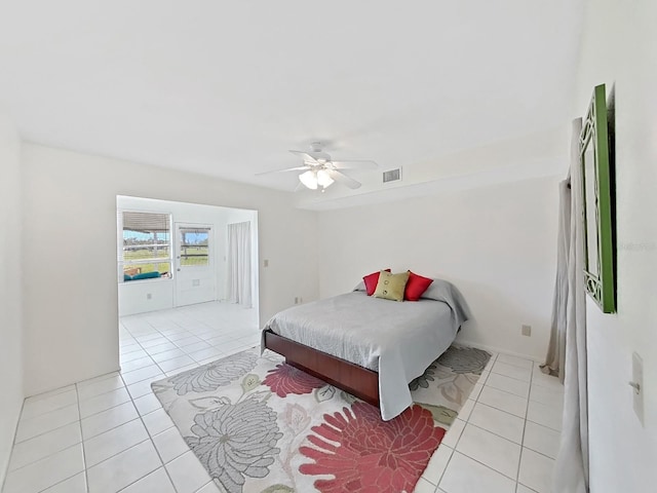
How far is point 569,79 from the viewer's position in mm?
1644

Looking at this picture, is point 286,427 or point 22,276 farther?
point 22,276

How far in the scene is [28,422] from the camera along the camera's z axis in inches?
79.6

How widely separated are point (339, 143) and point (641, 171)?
2261 mm

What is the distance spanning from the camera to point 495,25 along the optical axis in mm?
1215

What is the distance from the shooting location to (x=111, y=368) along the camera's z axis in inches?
110

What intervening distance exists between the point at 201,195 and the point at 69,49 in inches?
87.1

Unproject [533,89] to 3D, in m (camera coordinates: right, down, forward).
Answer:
(1.38, -1.06, 1.73)

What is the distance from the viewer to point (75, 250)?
2615 mm

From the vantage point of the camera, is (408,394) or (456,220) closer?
(408,394)

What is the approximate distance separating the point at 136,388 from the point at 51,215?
187 cm

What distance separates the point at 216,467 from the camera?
161cm

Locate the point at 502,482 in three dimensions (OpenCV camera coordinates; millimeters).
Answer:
(996, 1349, 1471)

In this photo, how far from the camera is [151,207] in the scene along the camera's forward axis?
5.31 m

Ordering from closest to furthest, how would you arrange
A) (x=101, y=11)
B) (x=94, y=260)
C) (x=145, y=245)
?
(x=101, y=11) < (x=94, y=260) < (x=145, y=245)

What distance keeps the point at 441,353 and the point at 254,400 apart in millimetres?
1976

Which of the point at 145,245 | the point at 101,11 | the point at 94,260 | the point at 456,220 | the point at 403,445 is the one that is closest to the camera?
the point at 101,11

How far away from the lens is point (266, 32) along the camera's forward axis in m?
1.23

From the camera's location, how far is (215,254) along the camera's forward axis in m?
6.35

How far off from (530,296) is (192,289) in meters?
6.21

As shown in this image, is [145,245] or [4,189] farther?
[145,245]

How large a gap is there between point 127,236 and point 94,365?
3278 mm

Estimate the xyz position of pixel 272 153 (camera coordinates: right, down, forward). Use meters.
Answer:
(-0.60, -1.00, 2.77)
